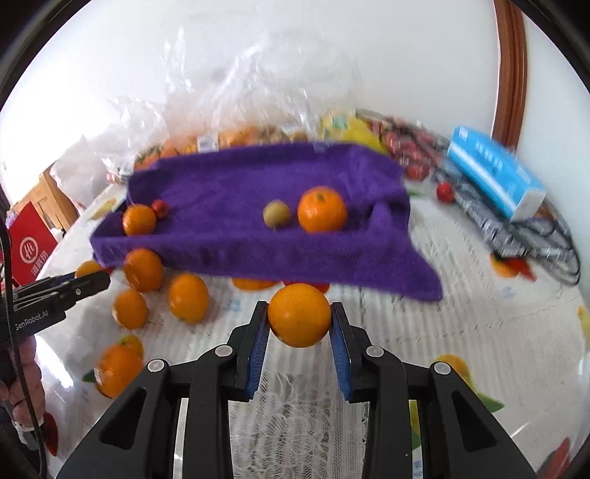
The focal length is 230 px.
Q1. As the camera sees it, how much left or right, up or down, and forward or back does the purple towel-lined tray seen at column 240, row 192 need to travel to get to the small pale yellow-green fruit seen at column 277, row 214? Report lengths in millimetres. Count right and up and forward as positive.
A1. [54, -40, -67]

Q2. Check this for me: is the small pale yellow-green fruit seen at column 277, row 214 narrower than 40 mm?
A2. Yes

